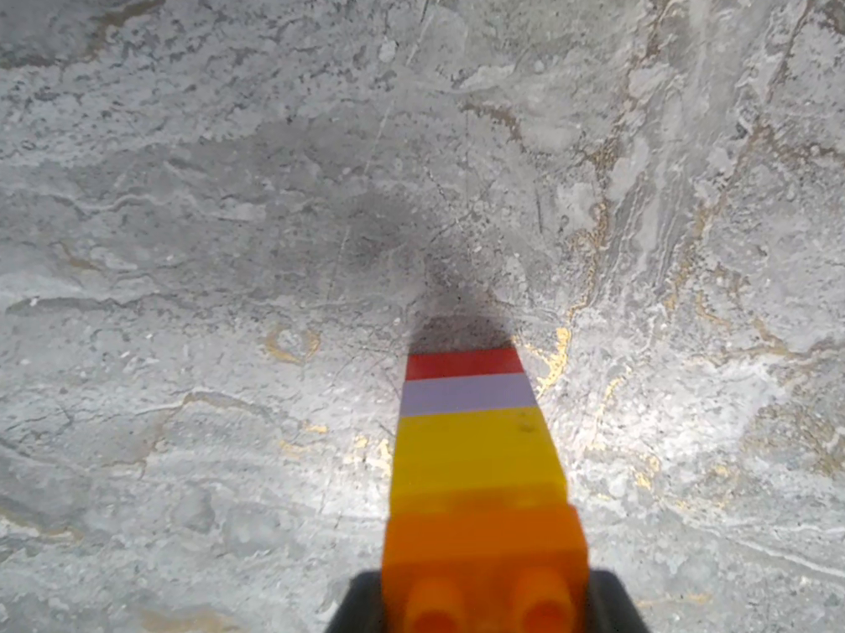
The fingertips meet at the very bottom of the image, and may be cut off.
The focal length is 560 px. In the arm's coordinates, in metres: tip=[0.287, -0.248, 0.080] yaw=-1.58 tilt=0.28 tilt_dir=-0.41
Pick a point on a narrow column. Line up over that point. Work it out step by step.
Narrow column: pixel (481, 457)
Going straight down, the gripper lands at: (491, 607)
Gap right in the picture ≈ 0.000 m
Gap up in the picture ≈ 0.018 m
Picture right, in the arm's axes = (cos(yaw), sin(yaw)) = (cos(-1.58), sin(-1.58)) = (-0.009, -1.000)
Picture up, in the arm's axes = (-sin(yaw), cos(yaw)) = (1.000, -0.009)
Move = gap right × picture right + gap up × picture up = 0.000 × (-0.009, -1.000) + 0.018 × (1.000, -0.009) = (0.018, 0.000) m
New position = tip + move = (0.287, -0.248) + (0.018, 0.000) = (0.305, -0.248) m
Distance to move = √(0.018² + 0.000²) = 0.018 m
Already lined up (within 0.02 m)? 0.018 < 0.02, so yes
